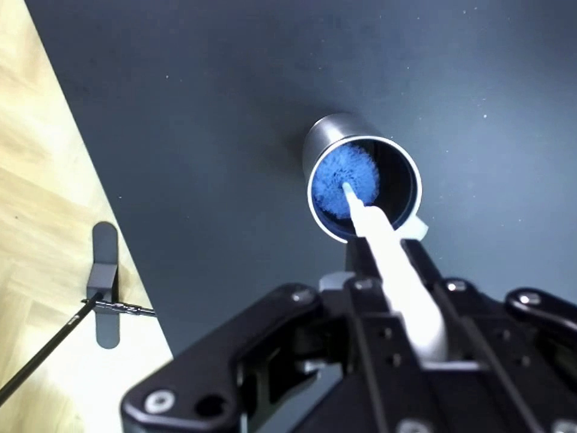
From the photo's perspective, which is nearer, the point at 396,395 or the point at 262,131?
the point at 396,395

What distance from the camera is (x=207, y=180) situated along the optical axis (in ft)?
1.85

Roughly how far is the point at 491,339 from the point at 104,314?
1.49m

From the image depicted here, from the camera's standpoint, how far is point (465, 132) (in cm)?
53.2

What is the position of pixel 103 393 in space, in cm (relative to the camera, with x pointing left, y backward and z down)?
(62.9, -152.5, 60.3)

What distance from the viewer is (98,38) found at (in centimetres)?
52.2

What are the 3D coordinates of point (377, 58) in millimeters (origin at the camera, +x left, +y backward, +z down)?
(-104, -513, -185)

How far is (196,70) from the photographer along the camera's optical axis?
0.53 meters

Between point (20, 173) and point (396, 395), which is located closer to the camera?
point (396, 395)

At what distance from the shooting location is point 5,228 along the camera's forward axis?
1.37 meters

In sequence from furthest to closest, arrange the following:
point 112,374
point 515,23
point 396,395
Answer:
point 112,374 > point 515,23 > point 396,395

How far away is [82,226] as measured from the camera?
53.33 inches

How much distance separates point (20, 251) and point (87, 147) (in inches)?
40.28

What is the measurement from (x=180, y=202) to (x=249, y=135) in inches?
5.01

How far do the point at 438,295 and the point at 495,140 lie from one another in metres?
0.48

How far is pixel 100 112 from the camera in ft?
1.79

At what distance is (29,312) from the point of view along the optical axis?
1443 millimetres

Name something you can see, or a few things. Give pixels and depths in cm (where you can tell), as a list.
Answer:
- white brush handle [400, 276]: 13.7 cm
- blue bristles [344, 175]
